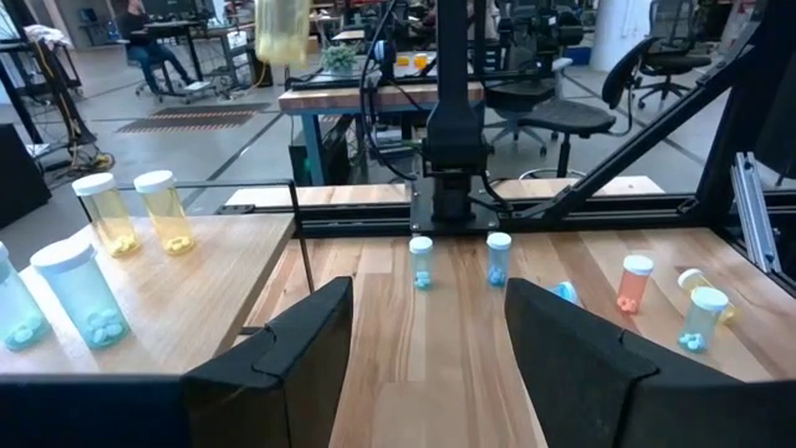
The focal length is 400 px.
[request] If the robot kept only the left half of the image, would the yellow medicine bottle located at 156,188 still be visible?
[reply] yes
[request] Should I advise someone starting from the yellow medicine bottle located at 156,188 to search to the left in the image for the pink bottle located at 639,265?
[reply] no
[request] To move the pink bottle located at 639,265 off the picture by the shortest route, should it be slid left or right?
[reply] right
